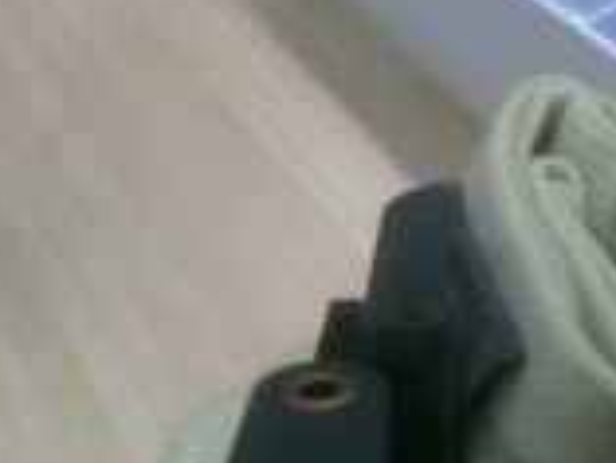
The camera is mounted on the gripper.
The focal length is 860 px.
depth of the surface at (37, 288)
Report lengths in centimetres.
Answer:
around 27.1 cm
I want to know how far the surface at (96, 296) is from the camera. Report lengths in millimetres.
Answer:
around 264 mm
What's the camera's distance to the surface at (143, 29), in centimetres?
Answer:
around 33.6 cm
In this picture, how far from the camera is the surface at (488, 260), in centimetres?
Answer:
around 8.7 cm
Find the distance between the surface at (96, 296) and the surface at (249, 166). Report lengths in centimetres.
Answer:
around 6.0 cm
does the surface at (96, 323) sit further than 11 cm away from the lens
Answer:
yes
